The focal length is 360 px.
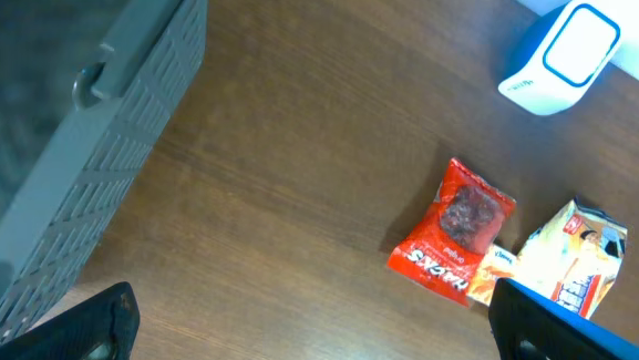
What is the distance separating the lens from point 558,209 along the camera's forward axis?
0.53m

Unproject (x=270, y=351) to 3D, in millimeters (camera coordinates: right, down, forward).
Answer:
(-59, 207, 436)

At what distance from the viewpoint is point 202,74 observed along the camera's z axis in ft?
1.40

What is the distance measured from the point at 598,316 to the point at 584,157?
23.7 cm

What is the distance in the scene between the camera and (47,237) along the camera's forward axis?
0.20m

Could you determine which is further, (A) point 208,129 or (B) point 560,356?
(A) point 208,129

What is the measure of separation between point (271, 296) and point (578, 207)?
41.4 centimetres

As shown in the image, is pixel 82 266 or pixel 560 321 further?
pixel 82 266

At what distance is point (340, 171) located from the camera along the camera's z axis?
0.46 metres

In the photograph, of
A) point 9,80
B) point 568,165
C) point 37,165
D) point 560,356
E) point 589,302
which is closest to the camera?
point 560,356

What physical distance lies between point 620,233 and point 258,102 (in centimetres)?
51.6

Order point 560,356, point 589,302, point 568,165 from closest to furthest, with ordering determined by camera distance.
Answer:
1. point 560,356
2. point 589,302
3. point 568,165

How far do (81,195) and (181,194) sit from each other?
19.6 cm

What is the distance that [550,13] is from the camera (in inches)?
18.64

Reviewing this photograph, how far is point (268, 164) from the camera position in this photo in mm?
441

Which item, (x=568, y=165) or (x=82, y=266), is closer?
(x=82, y=266)

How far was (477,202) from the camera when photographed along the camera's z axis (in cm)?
46.3

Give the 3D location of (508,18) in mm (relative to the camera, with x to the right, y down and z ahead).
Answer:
(276, -236, 517)

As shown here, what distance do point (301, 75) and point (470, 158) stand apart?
0.844 ft

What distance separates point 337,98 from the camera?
46.1 centimetres

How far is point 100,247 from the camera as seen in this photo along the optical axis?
399mm

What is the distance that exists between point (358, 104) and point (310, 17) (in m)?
0.13

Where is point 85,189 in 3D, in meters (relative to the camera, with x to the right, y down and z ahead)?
(-0.149, 0.006, 0.226)
